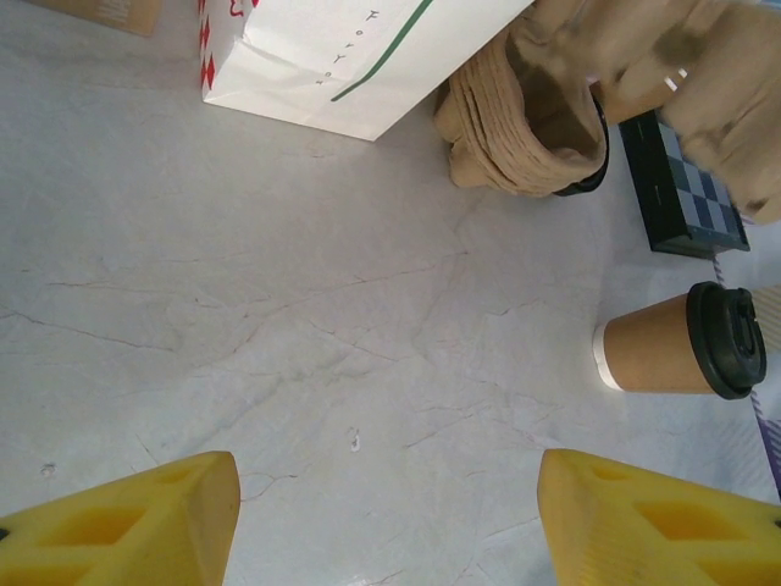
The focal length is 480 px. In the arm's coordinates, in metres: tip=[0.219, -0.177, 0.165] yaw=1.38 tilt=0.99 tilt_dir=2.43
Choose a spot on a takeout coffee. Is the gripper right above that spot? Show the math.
Takeout coffee: at (665, 344)
Spot straight below the gripper: (176, 475)
Offset right in the image ≈ 0.316 m
Offset up in the image ≈ 0.088 m
Image right, in the arm's axes = (cos(yaw), sin(yaw)) = (cos(1.38), sin(1.38)) = (0.190, 0.982)
Image up, in the arm's axes = (-sin(yaw), cos(yaw)) = (-0.982, 0.190)
Move = offset right · image right + offset up · image up = 0.316 · (0.190, 0.982) + 0.088 · (-0.982, 0.190) = (-0.026, 0.327) m
Goal = tip + move = (0.219, -0.177) + (-0.026, 0.327) = (0.193, 0.150) m
Length of the move = √((-0.026)² + 0.327²) = 0.328 m
Lined up (within 0.02 m)? 0.328 ≥ 0.02, so no
